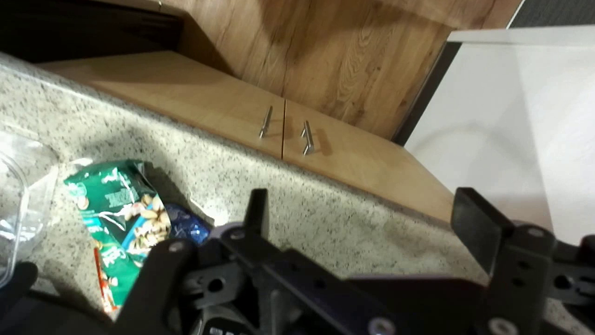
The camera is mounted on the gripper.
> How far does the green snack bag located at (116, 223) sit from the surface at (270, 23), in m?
0.97 metres
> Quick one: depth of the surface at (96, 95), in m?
About 0.42 metres.
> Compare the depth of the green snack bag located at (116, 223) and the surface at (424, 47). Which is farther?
The surface at (424, 47).
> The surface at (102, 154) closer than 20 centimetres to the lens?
No.
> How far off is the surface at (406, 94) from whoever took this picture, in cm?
I'd estimate 129 centimetres.
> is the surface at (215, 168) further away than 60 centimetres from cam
No.
